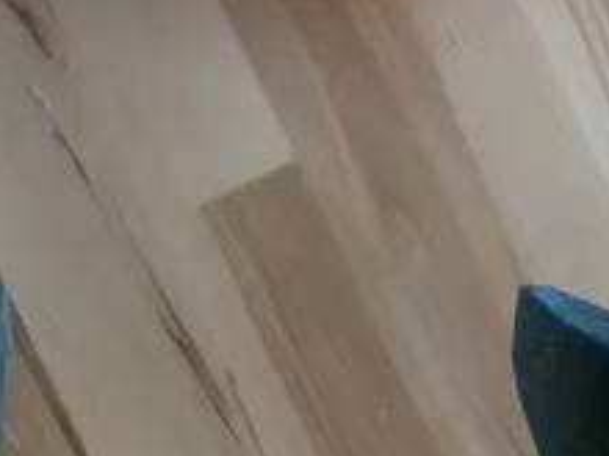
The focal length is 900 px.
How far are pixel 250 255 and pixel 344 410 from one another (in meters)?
0.051

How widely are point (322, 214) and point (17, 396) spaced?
0.098 m

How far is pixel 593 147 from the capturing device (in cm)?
29.2

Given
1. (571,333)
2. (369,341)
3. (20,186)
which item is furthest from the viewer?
(369,341)

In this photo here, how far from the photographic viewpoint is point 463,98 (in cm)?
28.0

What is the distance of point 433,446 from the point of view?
269 mm

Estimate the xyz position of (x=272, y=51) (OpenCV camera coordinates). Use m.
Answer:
(-0.010, -0.052, 0.262)

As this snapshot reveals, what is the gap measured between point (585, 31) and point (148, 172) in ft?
0.483

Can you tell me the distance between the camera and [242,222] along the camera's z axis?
0.838 ft

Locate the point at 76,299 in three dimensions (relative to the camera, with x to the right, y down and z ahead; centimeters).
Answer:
(-6.2, 1.9, 24.0)

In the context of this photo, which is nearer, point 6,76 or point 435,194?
point 6,76

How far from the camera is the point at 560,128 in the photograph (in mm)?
289

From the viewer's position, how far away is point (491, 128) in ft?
0.924

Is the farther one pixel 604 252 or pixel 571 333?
pixel 604 252

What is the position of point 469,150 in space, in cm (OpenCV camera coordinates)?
(4.9, -2.4, 27.9)

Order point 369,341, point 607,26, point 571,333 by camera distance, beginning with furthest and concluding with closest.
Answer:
point 607,26
point 369,341
point 571,333

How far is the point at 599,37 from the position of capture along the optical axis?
0.971 ft

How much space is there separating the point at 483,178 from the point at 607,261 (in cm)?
4.7

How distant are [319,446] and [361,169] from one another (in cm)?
7.9

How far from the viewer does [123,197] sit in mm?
245

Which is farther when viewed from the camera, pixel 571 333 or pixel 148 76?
pixel 148 76

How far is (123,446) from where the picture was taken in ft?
0.792

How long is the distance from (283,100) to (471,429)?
4.31 inches
